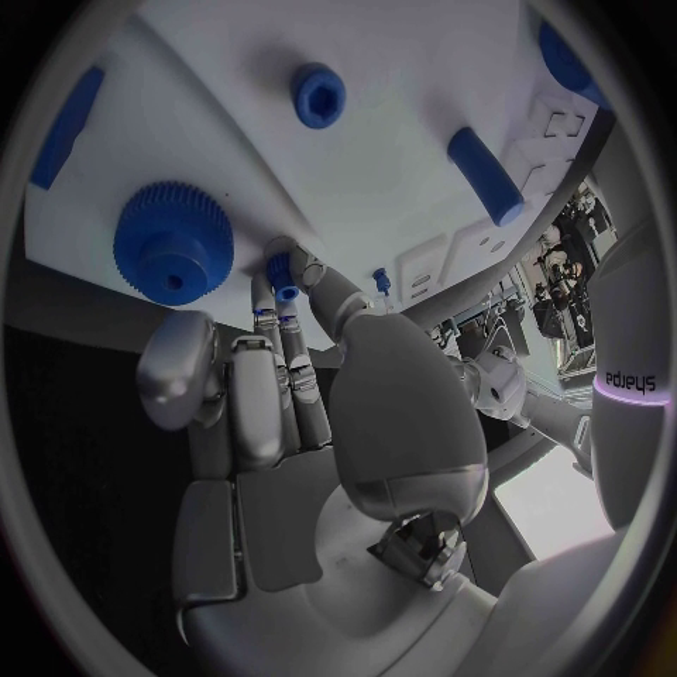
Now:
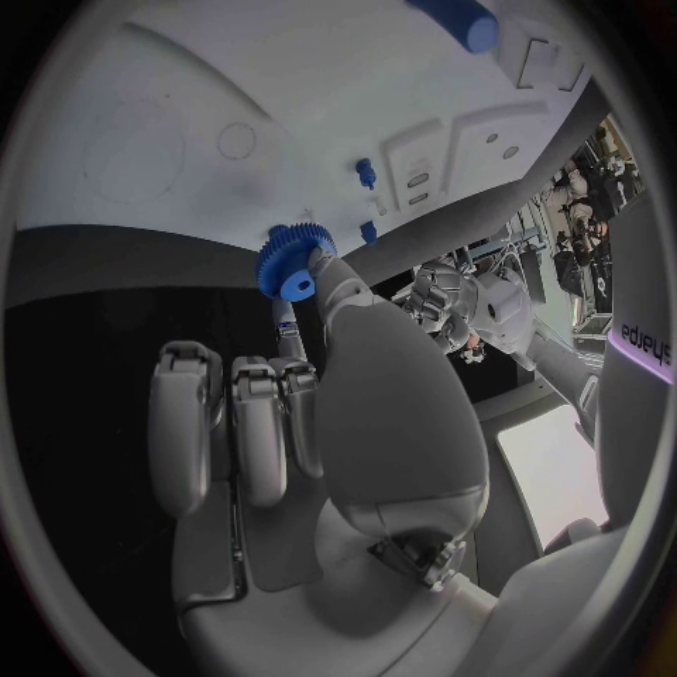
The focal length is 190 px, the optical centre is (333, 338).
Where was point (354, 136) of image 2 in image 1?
[377, 253]
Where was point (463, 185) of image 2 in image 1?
[456, 276]
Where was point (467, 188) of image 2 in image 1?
[459, 277]
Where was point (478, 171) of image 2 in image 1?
[470, 264]
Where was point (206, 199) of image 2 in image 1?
[240, 294]
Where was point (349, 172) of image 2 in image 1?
[367, 278]
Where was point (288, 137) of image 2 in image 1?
[325, 253]
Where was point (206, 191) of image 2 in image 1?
[242, 288]
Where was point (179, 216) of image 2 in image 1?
[210, 304]
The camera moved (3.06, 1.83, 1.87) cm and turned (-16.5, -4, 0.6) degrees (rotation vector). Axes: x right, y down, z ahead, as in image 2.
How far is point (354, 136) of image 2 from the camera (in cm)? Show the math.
Match in image 1: (377, 253)
Lens distortion: too large to triangulate
Estimated depth: about 10.5 cm
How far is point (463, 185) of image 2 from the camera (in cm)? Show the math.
Match in image 1: (456, 276)
Lens distortion: too large to triangulate
Estimated depth: about 18.0 cm
